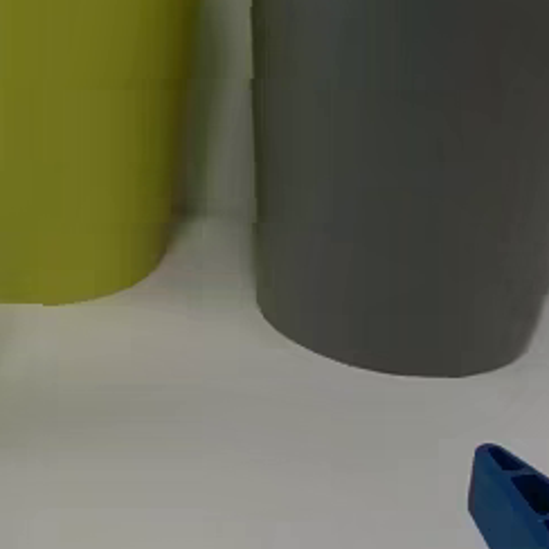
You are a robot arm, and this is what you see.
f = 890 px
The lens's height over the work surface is 235 millimetres.
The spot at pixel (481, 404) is 0 millimetres above the work surface.
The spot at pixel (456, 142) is 127 millimetres above the work surface.
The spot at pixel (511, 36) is 176 millimetres above the work surface.
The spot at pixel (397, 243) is 74 millimetres above the work surface.
